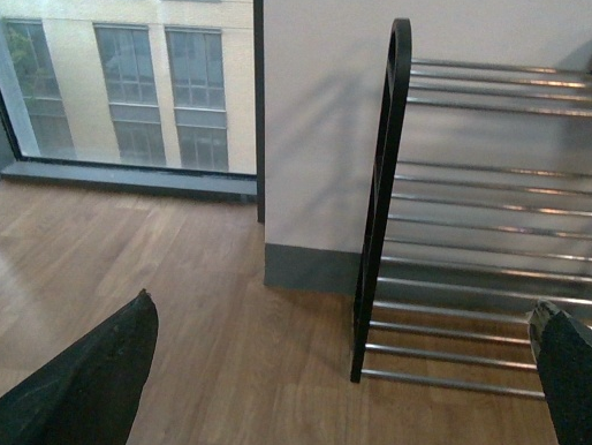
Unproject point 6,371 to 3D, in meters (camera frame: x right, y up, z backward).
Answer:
(-0.446, -0.230, -0.709)

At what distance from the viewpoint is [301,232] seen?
2.532 feet

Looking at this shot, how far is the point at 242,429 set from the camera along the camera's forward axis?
2.055ft

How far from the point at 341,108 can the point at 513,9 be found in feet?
0.78

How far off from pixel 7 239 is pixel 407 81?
948 millimetres

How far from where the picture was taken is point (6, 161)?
125.8 cm

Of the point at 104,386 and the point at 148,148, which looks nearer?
the point at 104,386

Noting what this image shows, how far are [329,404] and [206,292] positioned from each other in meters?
0.31

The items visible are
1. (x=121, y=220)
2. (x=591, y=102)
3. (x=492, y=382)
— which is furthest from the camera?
(x=121, y=220)

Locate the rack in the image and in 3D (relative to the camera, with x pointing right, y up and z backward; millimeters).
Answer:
[382,196], at (97, 29, -511)

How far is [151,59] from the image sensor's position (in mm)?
1150

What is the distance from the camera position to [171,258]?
3.070ft

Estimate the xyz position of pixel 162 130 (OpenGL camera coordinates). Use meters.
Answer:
(-0.362, 0.250, -1.249)

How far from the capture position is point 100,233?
1.02 meters

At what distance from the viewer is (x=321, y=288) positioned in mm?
834

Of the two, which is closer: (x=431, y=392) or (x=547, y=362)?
(x=547, y=362)

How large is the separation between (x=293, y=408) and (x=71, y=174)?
2.997 ft

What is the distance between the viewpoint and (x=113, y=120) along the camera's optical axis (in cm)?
125.8
